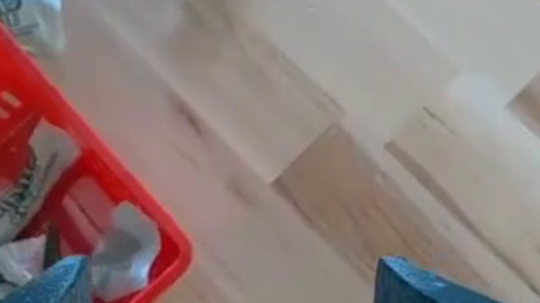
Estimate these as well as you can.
The scene depth at pixel <93, 138> is 7.2 inches.
From the viewpoint of this photo, pixel <318, 193> is 9.5 inches away.
Pixel <318, 193> lies at a distance from pixel <458, 82> of about 2.9 inches.
Relative to the camera, pixel <458, 82> sits at a depth of 9.9 inches.
Measured point to point, pixel <298, 259> and pixel <246, 138> are 2.1 inches apart.
Along the camera's viewing axis, pixel <246, 138> is 9.6 inches out.
